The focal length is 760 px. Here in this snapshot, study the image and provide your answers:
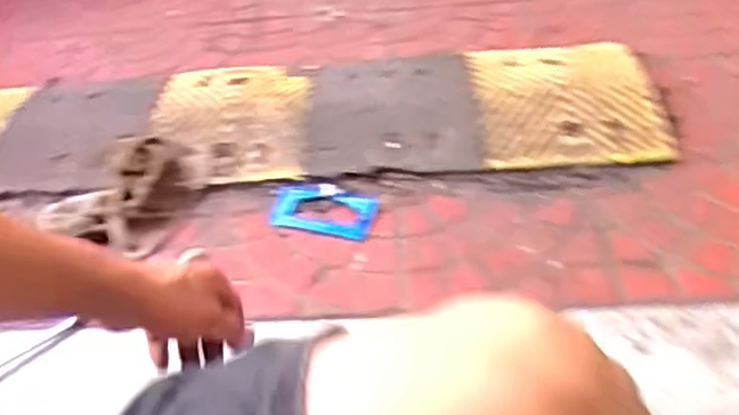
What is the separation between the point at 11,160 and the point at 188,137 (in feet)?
0.914

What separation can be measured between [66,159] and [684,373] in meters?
0.881

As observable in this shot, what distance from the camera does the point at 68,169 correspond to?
3.653ft

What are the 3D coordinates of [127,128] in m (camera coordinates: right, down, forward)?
(-0.376, -0.123, 1.159)

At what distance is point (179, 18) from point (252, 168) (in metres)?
0.520

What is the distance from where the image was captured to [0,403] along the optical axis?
0.881 meters

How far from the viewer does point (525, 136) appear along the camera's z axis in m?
1.080

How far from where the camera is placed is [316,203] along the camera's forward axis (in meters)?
1.034

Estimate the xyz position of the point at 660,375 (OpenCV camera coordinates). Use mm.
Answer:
(307, 178, 826)

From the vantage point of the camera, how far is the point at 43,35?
4.880 ft

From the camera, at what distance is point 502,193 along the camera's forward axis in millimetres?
1032

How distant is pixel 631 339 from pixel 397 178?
372mm

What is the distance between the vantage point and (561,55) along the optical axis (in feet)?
3.998

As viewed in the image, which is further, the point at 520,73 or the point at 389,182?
the point at 520,73

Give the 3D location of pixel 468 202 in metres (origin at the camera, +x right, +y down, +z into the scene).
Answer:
(0.130, -0.007, 1.021)

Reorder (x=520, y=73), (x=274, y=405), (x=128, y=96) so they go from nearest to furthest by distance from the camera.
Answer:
1. (x=274, y=405)
2. (x=520, y=73)
3. (x=128, y=96)

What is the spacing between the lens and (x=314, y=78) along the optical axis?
119.5 centimetres

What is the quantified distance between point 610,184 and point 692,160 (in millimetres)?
116

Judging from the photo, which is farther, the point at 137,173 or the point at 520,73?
the point at 520,73

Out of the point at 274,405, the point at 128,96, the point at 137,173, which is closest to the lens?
the point at 274,405

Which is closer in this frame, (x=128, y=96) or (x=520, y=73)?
(x=520, y=73)

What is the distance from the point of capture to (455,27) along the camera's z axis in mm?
1369

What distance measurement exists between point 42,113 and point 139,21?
0.331 meters
